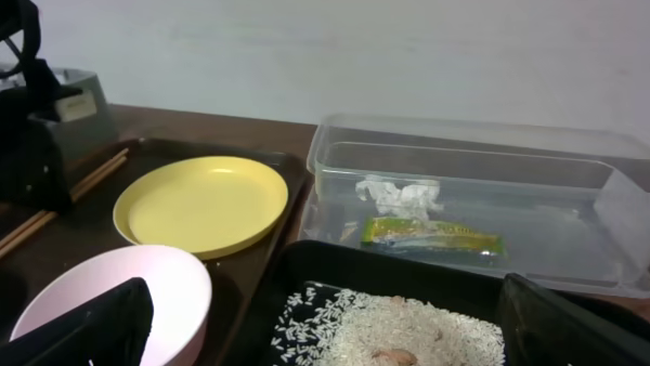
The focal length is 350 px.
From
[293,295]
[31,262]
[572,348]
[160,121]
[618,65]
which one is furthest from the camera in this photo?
[160,121]

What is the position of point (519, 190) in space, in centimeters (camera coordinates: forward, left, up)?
(42.0, -23.0, -0.8)

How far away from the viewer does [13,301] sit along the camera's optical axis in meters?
0.28

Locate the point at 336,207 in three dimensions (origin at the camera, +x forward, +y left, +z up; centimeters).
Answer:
(38.6, -1.2, -2.7)

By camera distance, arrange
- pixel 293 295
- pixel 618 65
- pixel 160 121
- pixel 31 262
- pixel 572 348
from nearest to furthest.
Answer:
pixel 572 348, pixel 293 295, pixel 31 262, pixel 618 65, pixel 160 121

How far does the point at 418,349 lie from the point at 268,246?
0.17 metres

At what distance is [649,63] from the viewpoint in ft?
1.55

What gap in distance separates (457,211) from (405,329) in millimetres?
175

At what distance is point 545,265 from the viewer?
340 millimetres

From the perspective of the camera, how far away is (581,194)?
1.306ft

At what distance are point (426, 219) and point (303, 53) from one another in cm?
34.3

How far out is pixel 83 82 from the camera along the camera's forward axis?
1.649 ft

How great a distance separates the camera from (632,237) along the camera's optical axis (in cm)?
33.3

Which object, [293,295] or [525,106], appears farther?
[525,106]

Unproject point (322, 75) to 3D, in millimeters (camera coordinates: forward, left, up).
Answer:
(571, 5, 176)

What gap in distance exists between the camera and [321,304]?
0.29 metres

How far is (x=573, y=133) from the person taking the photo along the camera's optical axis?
53.6 cm

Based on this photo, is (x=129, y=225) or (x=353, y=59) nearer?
(x=129, y=225)

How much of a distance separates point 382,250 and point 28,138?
0.32 meters

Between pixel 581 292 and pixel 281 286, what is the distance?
262 mm

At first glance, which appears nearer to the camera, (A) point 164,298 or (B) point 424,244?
(A) point 164,298

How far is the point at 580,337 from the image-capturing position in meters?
0.07

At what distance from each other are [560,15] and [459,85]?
14.7cm
